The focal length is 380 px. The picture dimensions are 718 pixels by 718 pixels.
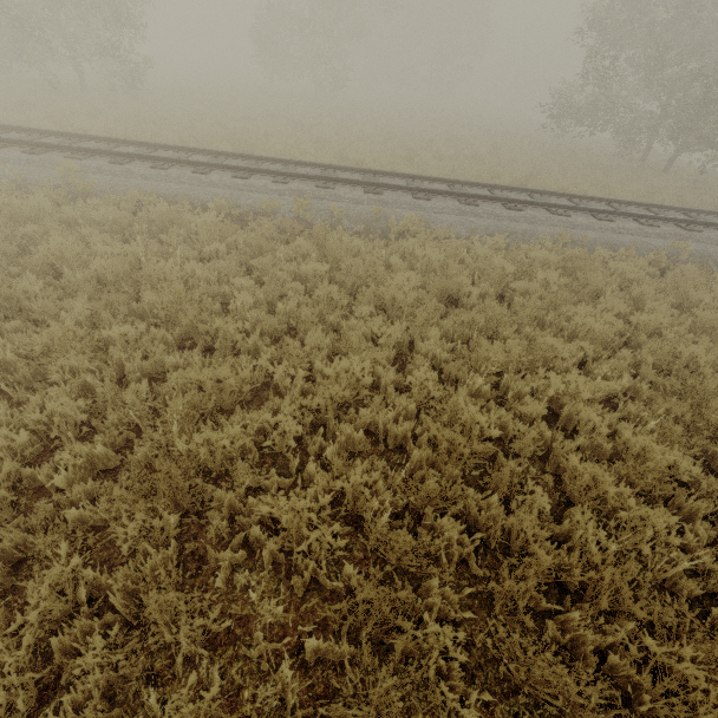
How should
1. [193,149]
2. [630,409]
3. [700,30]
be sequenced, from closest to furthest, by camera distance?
[630,409], [193,149], [700,30]

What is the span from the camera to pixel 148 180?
9804 millimetres

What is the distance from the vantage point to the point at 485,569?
3.52 metres

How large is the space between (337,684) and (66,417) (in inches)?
150

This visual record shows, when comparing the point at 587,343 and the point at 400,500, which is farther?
the point at 587,343

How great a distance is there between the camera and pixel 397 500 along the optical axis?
4.04m

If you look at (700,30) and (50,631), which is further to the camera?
(700,30)

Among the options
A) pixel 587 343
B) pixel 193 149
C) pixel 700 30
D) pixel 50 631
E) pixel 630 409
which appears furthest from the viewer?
pixel 700 30

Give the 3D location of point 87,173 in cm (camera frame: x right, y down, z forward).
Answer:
(-694, -478, 971)

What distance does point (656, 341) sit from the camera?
20.9 feet

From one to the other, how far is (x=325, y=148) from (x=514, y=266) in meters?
11.7

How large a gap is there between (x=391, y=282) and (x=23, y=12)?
22.8 metres

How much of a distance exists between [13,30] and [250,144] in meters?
12.4

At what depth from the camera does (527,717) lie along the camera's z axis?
9.14ft

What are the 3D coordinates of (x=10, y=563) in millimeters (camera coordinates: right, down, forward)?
(-2885, 1692, 3198)

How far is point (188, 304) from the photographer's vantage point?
18.2ft

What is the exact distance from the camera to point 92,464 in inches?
152

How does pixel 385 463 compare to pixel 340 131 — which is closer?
pixel 385 463

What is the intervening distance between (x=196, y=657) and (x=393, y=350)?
3.93 meters

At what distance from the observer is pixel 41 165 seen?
9671 mm

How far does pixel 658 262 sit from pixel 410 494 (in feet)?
33.5

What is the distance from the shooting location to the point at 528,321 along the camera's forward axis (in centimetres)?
661

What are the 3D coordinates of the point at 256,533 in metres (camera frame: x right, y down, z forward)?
(-0.91, 1.56, 3.43)
